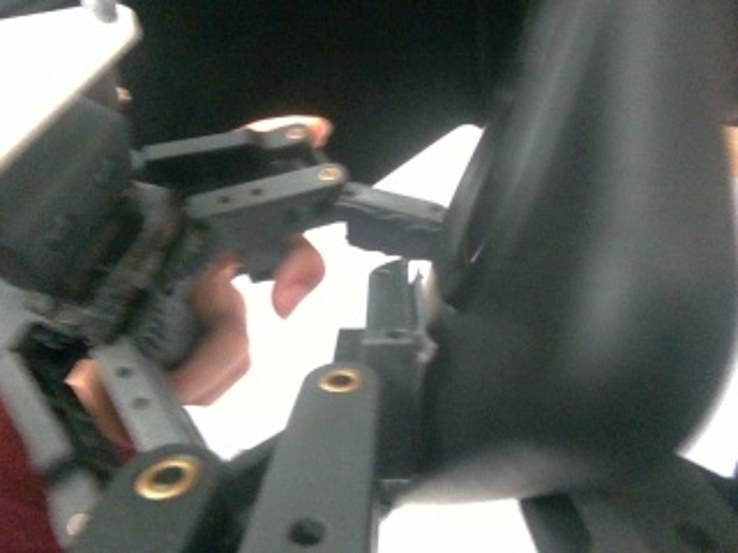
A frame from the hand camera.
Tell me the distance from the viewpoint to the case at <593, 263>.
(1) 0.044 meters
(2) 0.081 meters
1
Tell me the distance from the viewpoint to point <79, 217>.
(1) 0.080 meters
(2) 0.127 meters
2
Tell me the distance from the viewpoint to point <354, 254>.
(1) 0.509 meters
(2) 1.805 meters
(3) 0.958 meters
1
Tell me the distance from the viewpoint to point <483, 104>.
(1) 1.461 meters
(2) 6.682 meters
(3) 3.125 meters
1
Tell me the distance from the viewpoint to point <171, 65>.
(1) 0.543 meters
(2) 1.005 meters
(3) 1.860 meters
2
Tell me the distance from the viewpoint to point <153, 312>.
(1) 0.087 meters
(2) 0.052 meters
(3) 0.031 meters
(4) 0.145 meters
4
